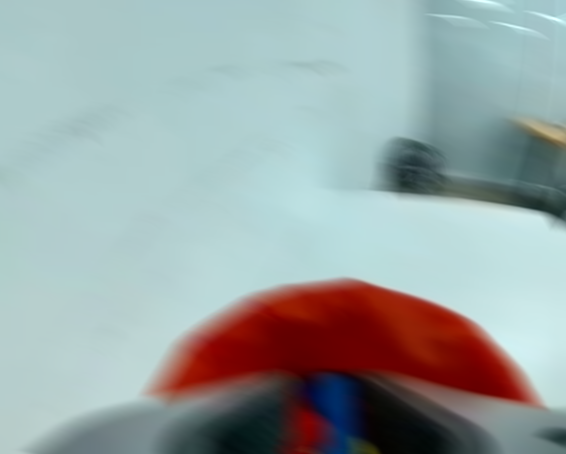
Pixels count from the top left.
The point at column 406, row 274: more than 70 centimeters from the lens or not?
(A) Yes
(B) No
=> B
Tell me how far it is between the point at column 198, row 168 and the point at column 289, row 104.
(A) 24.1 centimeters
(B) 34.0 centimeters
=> A
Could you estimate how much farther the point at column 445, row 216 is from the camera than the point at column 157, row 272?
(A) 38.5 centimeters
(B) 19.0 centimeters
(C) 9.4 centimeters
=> B
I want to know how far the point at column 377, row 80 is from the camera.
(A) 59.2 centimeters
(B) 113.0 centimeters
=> B
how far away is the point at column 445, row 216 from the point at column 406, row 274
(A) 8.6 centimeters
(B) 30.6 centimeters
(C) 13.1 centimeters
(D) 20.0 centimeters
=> D
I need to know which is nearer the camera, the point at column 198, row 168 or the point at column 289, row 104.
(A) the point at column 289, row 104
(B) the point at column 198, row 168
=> B
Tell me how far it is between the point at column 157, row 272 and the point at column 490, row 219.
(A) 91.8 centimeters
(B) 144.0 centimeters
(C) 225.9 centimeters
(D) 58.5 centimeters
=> D
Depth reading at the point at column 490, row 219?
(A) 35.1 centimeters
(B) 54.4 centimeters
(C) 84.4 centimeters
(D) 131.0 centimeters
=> A
